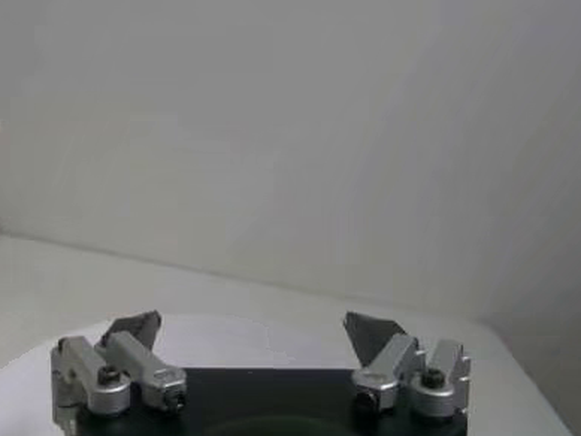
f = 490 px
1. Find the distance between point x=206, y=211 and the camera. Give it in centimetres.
It's about 60.3 centimetres away.
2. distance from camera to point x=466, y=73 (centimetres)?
It's about 55.2 centimetres away.
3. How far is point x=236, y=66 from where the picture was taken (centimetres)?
Somewhere near 56.1 centimetres.
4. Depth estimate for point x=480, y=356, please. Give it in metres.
I'd say 0.536 metres.
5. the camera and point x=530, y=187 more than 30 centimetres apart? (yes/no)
Yes.
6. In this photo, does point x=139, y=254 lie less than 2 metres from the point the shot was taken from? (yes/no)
Yes.
